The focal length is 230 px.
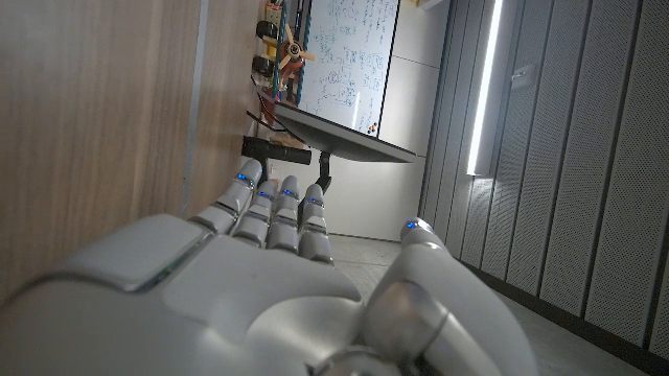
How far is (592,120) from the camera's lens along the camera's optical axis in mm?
1157

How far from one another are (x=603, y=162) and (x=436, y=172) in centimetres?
118.2

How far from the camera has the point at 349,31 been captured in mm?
1975

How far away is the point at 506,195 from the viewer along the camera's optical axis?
155.0cm

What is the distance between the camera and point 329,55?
196.8cm

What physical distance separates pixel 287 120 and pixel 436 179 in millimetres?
2038

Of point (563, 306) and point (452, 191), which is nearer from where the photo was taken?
point (563, 306)

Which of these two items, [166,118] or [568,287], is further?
[568,287]

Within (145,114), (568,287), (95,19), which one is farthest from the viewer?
(568,287)

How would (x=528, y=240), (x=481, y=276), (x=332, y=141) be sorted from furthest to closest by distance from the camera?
1. (x=481, y=276)
2. (x=528, y=240)
3. (x=332, y=141)

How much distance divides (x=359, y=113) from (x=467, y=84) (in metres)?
0.962

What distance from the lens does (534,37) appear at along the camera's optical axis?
4.866 feet

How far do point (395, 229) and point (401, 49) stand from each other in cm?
166.8

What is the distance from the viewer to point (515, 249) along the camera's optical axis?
4.744ft

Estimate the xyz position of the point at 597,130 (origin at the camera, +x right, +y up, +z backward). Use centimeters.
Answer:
(130.5, 28.7, -113.1)

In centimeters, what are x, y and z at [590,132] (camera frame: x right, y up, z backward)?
(130.2, 28.5, -116.0)

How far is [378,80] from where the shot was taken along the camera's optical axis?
6.784 ft

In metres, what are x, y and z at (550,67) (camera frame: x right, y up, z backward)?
(1.305, 0.692, -1.372)

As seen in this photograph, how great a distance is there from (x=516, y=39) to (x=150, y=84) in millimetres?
2218

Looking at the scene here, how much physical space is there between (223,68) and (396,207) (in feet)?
7.528

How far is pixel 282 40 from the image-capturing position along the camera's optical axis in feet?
2.423

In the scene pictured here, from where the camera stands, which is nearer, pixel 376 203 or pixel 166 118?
pixel 166 118

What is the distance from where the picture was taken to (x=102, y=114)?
13.2 centimetres
